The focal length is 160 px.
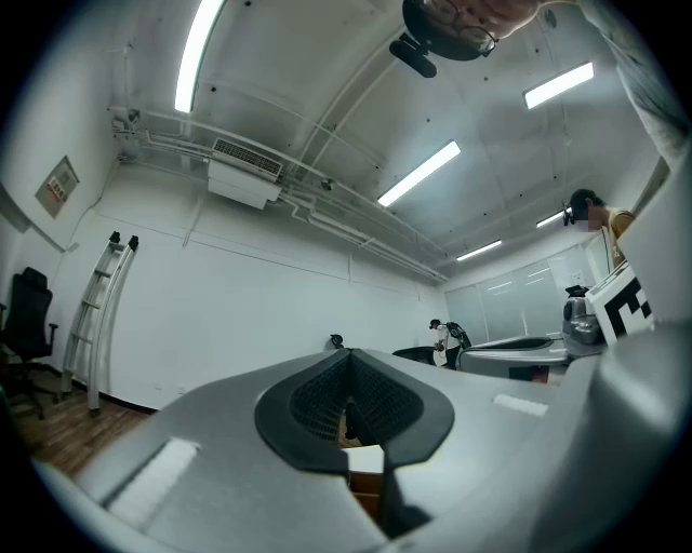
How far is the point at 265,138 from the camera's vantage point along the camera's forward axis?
3.81 metres

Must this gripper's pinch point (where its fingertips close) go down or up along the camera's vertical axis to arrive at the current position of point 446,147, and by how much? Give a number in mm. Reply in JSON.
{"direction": "up", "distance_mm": 3107}

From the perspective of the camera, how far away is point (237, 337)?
3.79 meters

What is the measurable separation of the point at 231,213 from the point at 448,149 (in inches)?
264.10

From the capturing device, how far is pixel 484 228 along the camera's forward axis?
27.633ft

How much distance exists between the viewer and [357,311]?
6.60 metres

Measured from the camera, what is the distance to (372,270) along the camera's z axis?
800.5cm

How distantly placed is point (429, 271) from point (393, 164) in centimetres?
659.7

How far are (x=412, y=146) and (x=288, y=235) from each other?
552.2 cm

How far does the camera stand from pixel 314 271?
6006mm

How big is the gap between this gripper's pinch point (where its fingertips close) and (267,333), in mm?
5158

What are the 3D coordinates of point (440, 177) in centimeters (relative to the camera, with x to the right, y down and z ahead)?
(375.5, -410.9, 572.2)

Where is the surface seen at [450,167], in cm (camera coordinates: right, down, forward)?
(398.6, -432.6, 524.1)

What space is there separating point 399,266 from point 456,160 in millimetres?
6295

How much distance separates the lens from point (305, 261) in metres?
5.92

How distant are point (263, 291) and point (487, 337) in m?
12.99

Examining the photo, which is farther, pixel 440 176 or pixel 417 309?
pixel 417 309

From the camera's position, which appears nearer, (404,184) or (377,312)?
(404,184)

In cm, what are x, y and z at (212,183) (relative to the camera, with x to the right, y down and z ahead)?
(-417.6, -280.6, 366.2)

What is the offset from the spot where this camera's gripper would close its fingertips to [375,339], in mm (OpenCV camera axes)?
(1062, 2699, 6554)

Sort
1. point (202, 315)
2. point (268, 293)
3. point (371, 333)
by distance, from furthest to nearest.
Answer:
point (371, 333)
point (268, 293)
point (202, 315)

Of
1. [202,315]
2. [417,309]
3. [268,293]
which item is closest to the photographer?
[202,315]

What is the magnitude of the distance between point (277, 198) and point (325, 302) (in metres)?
4.11

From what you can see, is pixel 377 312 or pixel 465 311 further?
pixel 465 311

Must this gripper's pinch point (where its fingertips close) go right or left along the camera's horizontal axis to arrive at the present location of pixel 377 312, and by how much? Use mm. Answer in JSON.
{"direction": "right", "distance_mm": 1235}

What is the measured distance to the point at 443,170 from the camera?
17.590 ft

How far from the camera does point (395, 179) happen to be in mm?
5909
